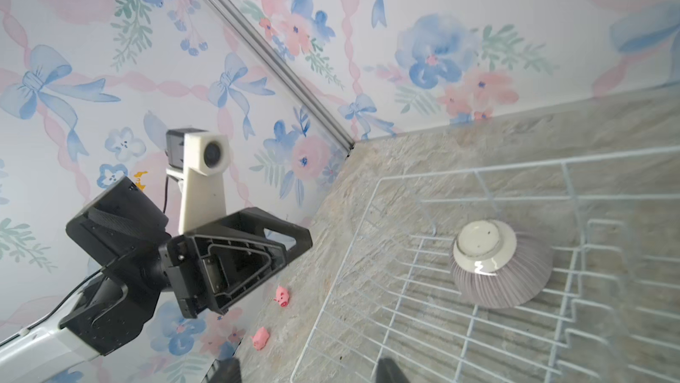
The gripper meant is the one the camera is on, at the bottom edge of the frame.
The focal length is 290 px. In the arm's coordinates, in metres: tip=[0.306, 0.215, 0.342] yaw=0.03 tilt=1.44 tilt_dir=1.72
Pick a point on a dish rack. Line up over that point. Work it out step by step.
Dish rack: at (593, 374)
Going straight down, the gripper lands: below the image
Error right in the image ≈ 0.081 m
Error up in the image ≈ 0.083 m
Image right, in the arm's axes = (cos(yaw), sin(yaw)) = (cos(0.03), sin(0.03)) = (1.000, 0.030)
Image up, in the arm's axes = (-sin(yaw), cos(yaw)) = (-0.030, 1.000)
Move = error right · image right + error up · image up = 0.081 · (1.000, 0.030) + 0.083 · (-0.030, 1.000) = (0.079, 0.085) m
Target = tip + move = (0.306, 0.215) + (0.079, 0.085) = (0.385, 0.300) m
Length of the move = √(0.079² + 0.085²) = 0.116 m
Lined up before moving (within 0.02 m)? 0.116 ≥ 0.02, so no
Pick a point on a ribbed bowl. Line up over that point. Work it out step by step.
Ribbed bowl: at (517, 283)
Going straight down, the gripper lands: below the image
Error right in the image ≈ 0.071 m
Error up in the image ≈ 0.160 m
Image right, in the arm's axes = (cos(yaw), sin(yaw)) = (cos(0.03), sin(0.03)) = (1.000, 0.030)
Image up, in the arm's axes = (-sin(yaw), cos(yaw)) = (-0.030, 1.000)
Move = error right · image right + error up · image up = 0.071 · (1.000, 0.030) + 0.160 · (-0.030, 1.000) = (0.066, 0.162) m
Target = tip + move = (0.306, 0.215) + (0.066, 0.162) = (0.372, 0.377) m
Length of the move = √(0.066² + 0.162²) = 0.175 m
Lined up before moving (within 0.02 m)? 0.175 ≥ 0.02, so no
